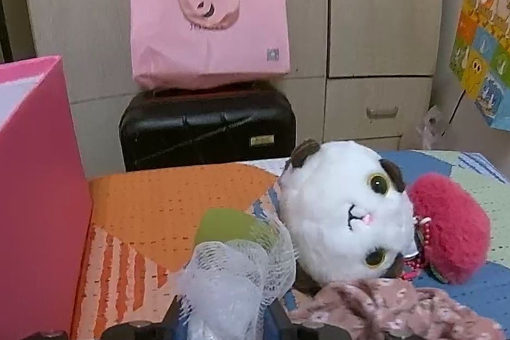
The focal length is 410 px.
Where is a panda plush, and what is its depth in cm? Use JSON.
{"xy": [348, 215], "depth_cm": 17.1}
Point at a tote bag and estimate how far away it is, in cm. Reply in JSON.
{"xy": [212, 25], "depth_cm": 74.8}
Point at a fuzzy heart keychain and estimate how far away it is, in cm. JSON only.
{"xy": [451, 225], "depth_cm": 19.7}
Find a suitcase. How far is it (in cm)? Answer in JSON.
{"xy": [207, 128], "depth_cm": 76.7}
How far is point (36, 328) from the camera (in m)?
0.144
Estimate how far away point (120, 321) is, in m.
0.199
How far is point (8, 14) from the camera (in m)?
0.888
